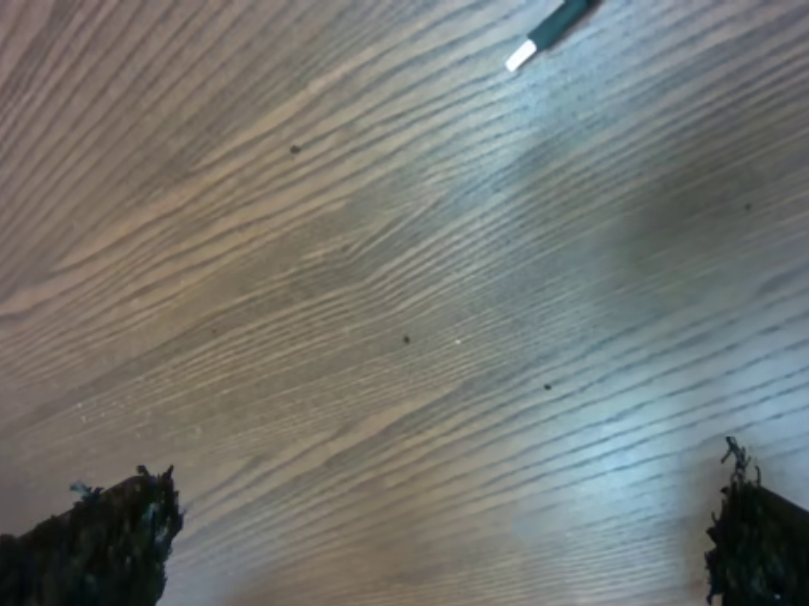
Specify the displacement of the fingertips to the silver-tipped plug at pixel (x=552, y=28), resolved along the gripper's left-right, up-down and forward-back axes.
Right by 0.039m / up by 0.080m / forward by 0.170m

